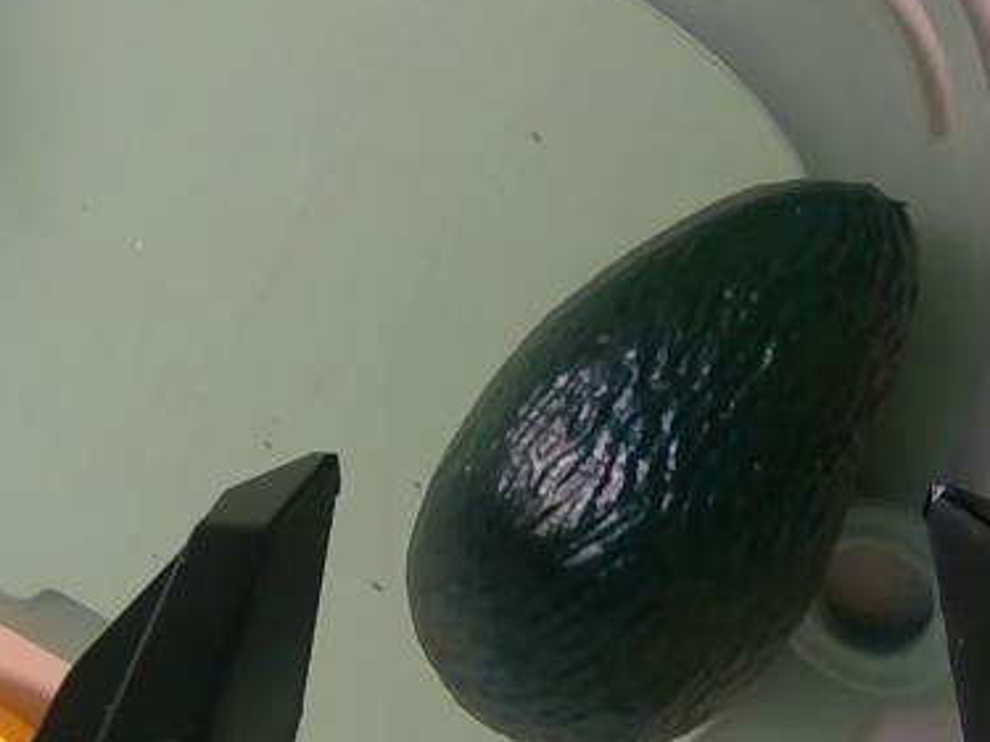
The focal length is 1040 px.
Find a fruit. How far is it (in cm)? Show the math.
Position in the image: (637, 500)
Endpoints: (505, 732), (834, 184)
Size in the image = √((834 − 505)² + (732 − 184)²) = 639 px
Physical size ≈ 8.4 cm
Depth = focal length × physical size / size in the image = 1040 × 8.4 / 639 = 13.7 cm
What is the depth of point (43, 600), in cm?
28.6
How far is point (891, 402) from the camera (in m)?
0.17
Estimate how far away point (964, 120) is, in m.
0.15
